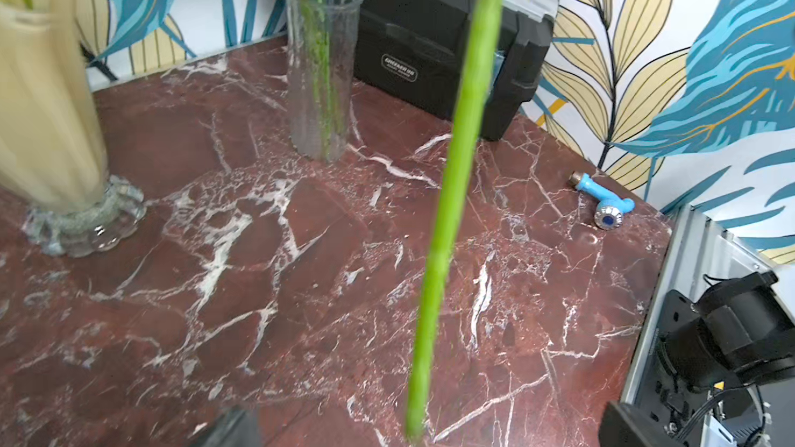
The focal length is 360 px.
Q: Move the jaws to point at the cream-yellow vase at (4, 104): how far each way?
A: 10.6 in left and 1.7 in up, roughly.
Q: how far ahead of the gripper tips is the cream-yellow vase at (4, 104) along its axis
A: 6.7 in along the approach axis.
